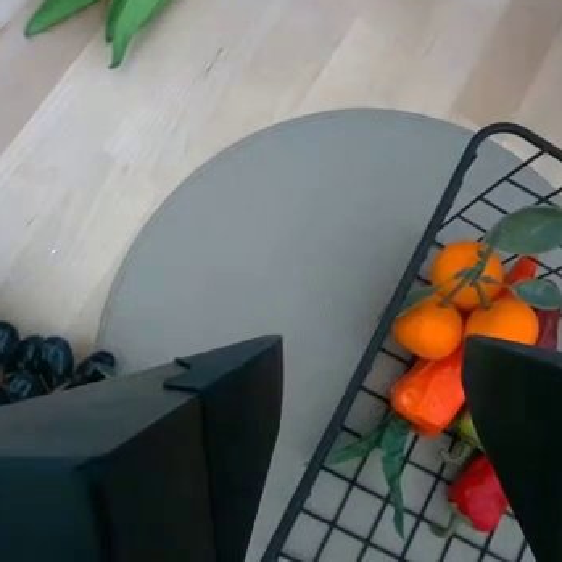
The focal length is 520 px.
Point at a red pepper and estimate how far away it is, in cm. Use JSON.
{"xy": [477, 498], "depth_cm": 32.3}
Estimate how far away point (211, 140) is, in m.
0.356
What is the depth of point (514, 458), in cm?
9.0
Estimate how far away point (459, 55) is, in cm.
40.5
